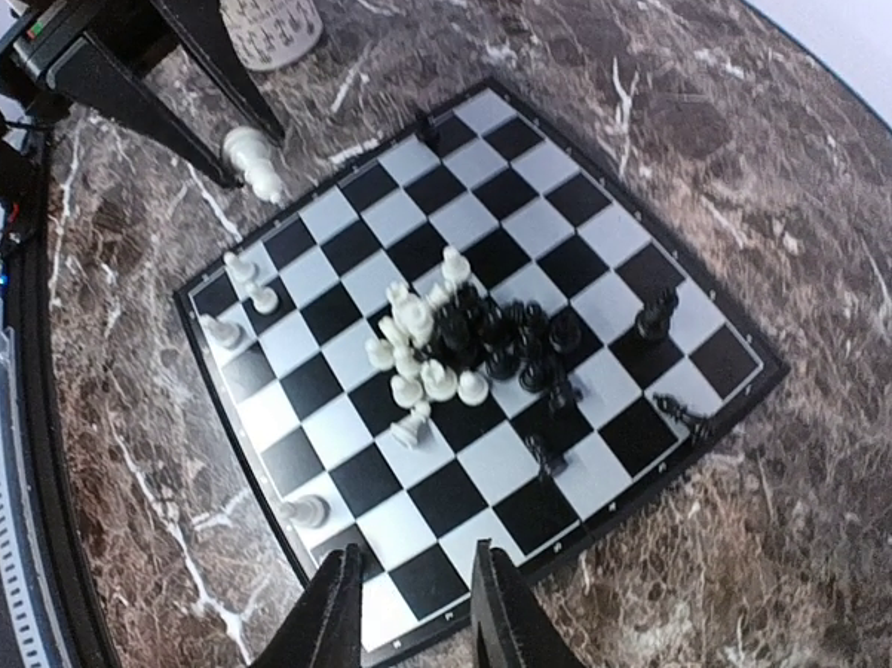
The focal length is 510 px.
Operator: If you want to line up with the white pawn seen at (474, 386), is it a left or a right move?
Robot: right
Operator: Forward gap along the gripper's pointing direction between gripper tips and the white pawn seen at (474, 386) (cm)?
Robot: 14.4 centimetres
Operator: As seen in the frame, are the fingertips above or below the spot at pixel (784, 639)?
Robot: above
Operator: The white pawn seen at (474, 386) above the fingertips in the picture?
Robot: yes
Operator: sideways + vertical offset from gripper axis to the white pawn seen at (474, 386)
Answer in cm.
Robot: right by 2.8 centimetres, down by 5.1 centimetres
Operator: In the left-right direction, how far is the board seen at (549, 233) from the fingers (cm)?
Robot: right by 7.6 centimetres
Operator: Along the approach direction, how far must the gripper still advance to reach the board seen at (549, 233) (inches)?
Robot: 8.4 inches
